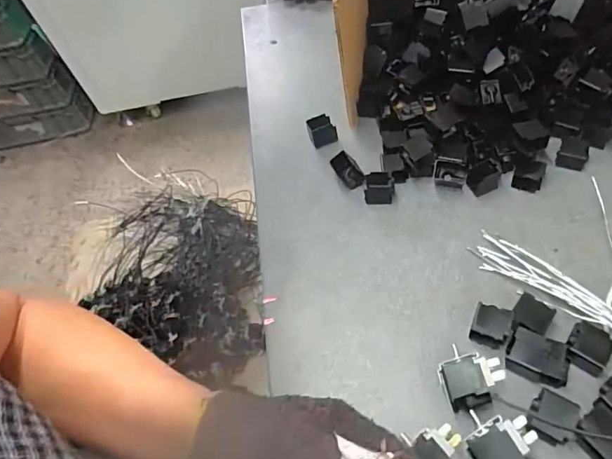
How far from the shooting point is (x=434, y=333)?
1.596 feet

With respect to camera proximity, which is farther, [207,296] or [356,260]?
[207,296]

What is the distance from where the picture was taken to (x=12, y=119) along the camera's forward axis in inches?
83.43

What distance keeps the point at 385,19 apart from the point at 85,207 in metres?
1.463

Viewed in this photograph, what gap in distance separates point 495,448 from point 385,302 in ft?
0.614

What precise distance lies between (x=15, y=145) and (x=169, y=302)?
1.493m

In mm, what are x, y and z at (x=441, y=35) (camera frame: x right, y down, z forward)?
(213, -307, 670)

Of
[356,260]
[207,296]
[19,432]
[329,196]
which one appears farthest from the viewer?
[207,296]

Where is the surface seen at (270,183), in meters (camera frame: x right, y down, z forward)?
(-0.048, -0.068, 0.663)

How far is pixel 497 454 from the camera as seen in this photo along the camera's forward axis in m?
0.385

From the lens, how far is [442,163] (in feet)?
1.909

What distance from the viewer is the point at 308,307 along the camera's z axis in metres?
0.545

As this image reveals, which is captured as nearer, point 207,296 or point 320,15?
point 320,15

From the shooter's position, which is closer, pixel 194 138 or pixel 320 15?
pixel 320 15

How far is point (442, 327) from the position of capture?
48.8 cm

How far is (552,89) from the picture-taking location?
577mm

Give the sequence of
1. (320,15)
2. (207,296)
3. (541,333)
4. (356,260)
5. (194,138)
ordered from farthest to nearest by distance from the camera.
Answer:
1. (194,138)
2. (207,296)
3. (320,15)
4. (356,260)
5. (541,333)

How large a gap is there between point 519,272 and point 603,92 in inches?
12.31

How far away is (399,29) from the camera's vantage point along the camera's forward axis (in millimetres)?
692

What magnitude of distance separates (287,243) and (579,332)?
35.1 cm

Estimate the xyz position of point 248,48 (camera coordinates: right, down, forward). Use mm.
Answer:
(-108, -351, 879)

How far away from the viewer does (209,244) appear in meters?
1.359

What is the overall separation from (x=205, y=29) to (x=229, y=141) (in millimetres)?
436
